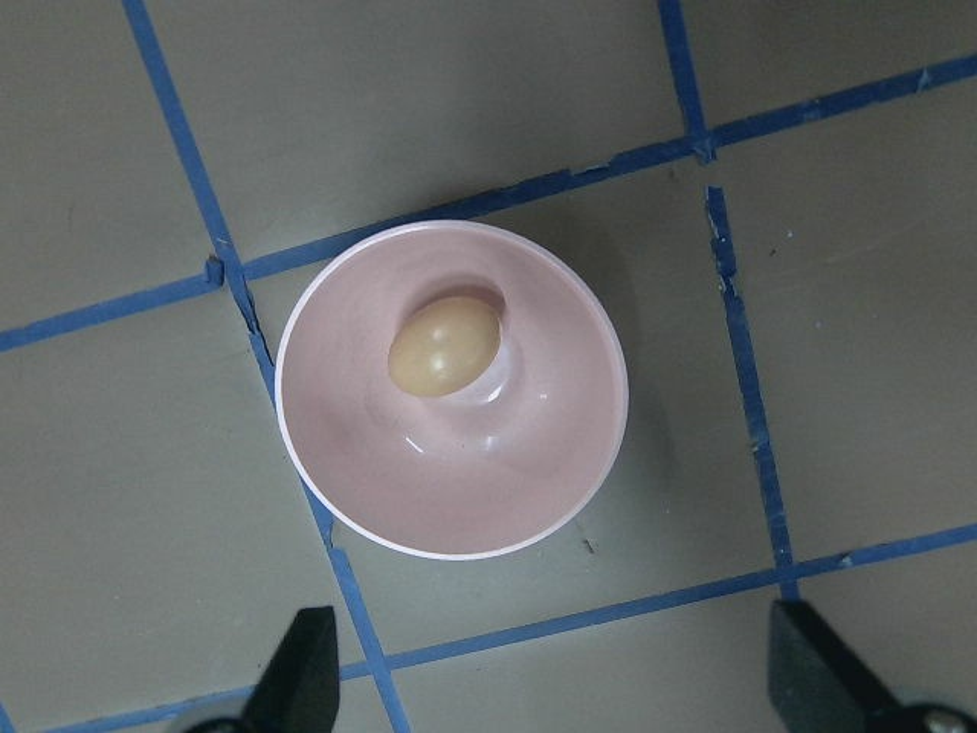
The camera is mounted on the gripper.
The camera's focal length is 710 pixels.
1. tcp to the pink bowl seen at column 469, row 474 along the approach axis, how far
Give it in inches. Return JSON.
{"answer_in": 7.7}
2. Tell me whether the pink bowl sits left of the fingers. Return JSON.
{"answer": true}
